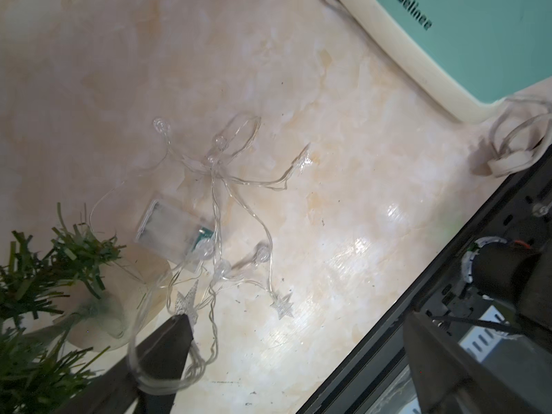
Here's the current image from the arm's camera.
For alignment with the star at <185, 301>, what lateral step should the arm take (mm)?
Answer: left: 130mm
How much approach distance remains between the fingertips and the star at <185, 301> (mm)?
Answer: 133mm
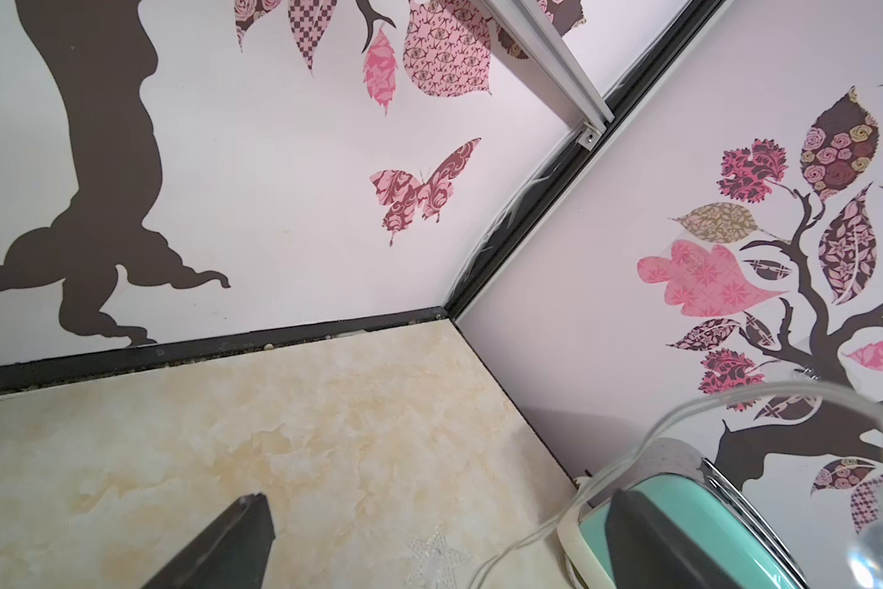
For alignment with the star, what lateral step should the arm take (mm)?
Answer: right: 2mm
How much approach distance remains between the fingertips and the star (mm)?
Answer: 198mm
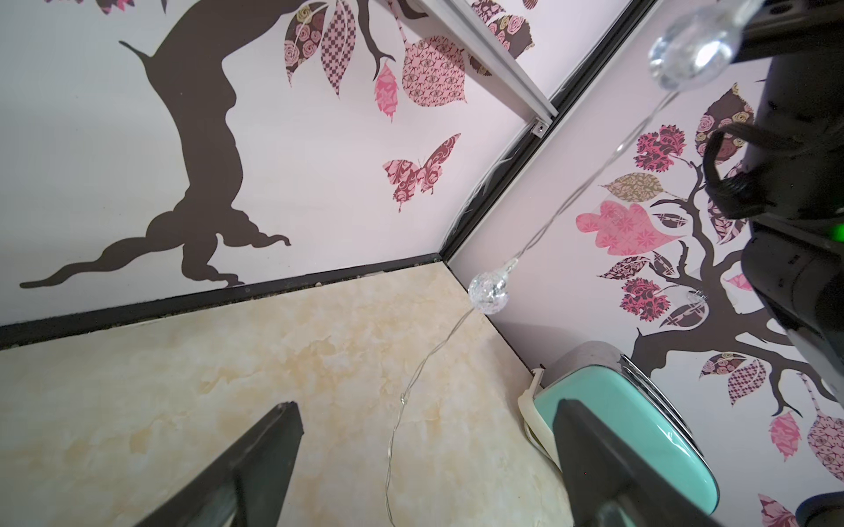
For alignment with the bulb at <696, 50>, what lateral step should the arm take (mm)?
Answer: right: 113mm
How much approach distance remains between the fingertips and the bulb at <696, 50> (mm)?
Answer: 83mm
